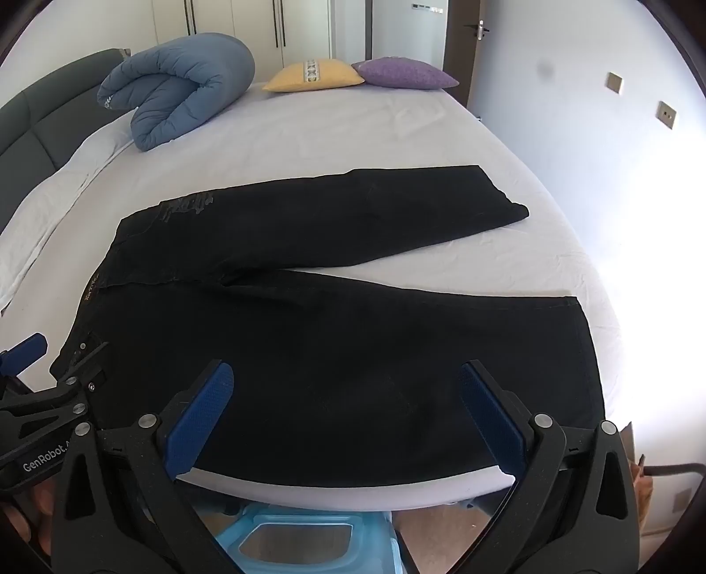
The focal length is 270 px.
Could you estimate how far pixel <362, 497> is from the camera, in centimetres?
It's about 17.0 centimetres away.
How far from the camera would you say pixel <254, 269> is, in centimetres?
Depth: 28.6 centimetres.
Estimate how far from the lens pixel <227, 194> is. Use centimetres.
Close to 37.7 centimetres.
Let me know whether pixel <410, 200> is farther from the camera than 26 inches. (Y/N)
N
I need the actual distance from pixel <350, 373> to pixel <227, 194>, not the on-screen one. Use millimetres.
approx 327 millimetres
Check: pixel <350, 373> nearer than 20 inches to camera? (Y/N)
Y
